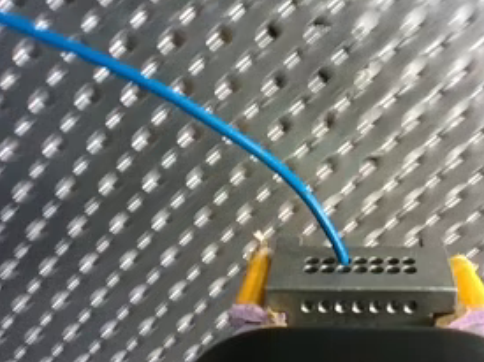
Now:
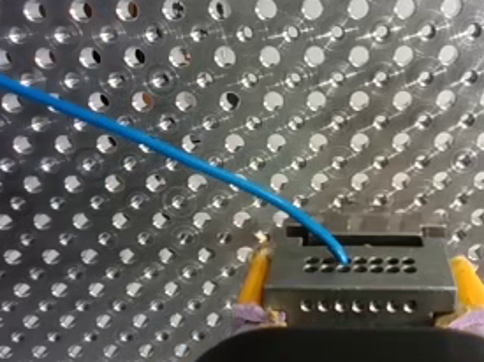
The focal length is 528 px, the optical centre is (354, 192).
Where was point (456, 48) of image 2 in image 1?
out of view
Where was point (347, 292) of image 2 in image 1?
moved
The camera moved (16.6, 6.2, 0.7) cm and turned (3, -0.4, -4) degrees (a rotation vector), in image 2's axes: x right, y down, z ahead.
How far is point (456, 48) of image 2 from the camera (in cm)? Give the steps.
In image 1: out of view, so can't triangulate
Estimated depth ≈ 23.6 cm
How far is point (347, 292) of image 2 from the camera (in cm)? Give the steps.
In image 1: it moved, so can't triangulate
Estimated depth ≈ 13.6 cm
